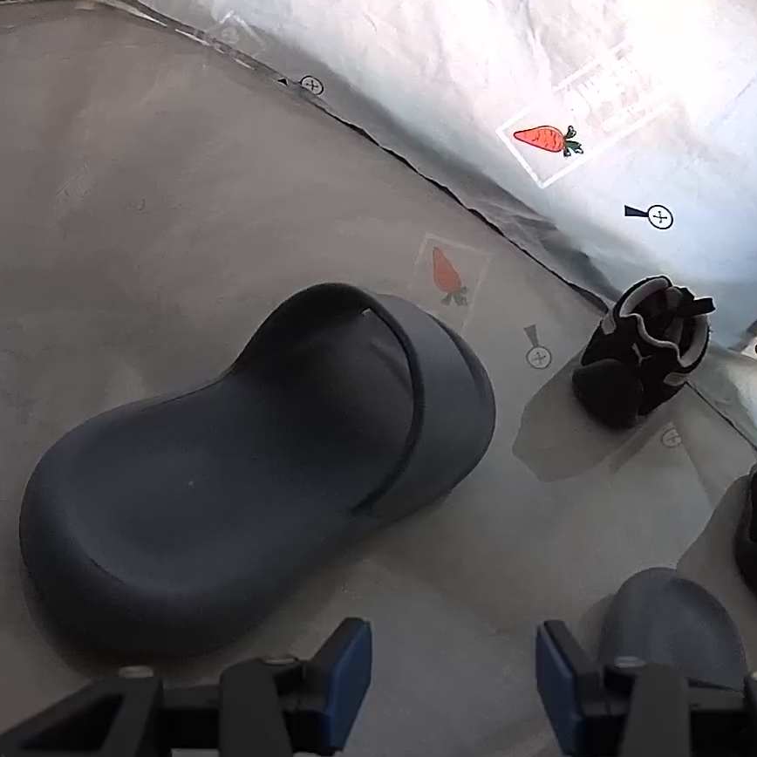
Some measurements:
Which is it in the photo: is the dark grey slide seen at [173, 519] to the left or to the right of the black sneaker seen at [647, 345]?
left

Should the black sneaker go down or up in the frame in order to reach the dark grey slide?
down

Would the gripper, opening to 6 inches, be too small for the black sneaker? True or false?
false

If the robot picked up the black sneaker and carried it to the dark grey slide, would that object end up farther from the camera or closer to it than where it started?
closer

